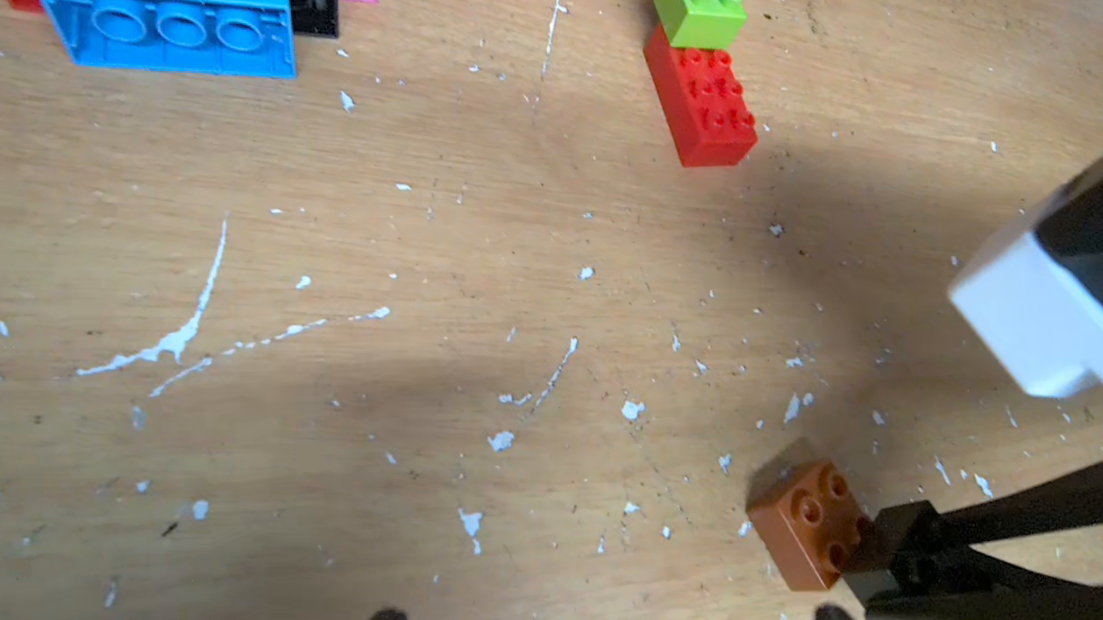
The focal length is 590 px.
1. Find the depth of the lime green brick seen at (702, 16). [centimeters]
It's 25.6 cm away.
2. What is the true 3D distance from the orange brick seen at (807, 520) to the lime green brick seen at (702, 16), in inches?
Looks like 7.7 in.
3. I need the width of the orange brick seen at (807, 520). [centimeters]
That'd be about 3.6 cm.
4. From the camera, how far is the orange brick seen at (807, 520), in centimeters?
Roughly 20.6 cm.
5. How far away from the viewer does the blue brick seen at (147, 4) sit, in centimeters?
It's 18.4 cm away.
